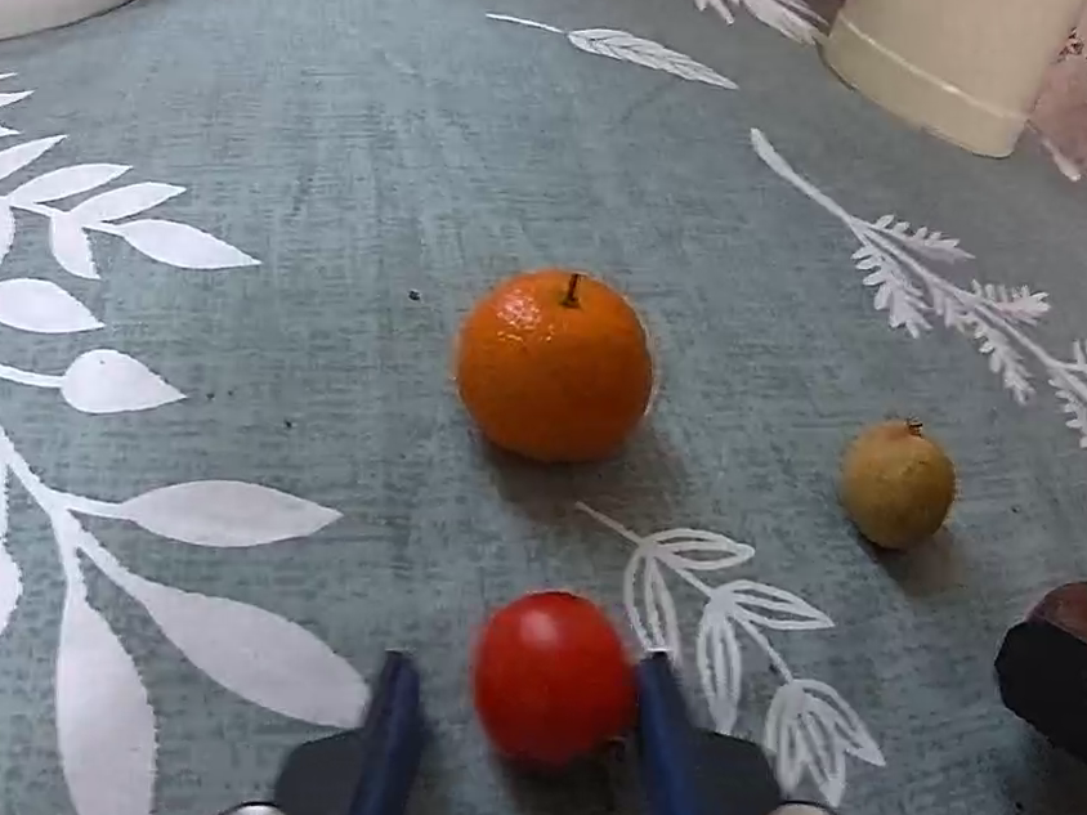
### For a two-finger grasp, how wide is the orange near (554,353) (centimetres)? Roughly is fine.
4 cm.

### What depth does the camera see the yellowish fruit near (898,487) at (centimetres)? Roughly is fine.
15 cm.

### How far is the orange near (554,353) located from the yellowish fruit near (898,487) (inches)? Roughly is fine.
3 in.

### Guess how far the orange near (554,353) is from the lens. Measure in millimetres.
147 mm.

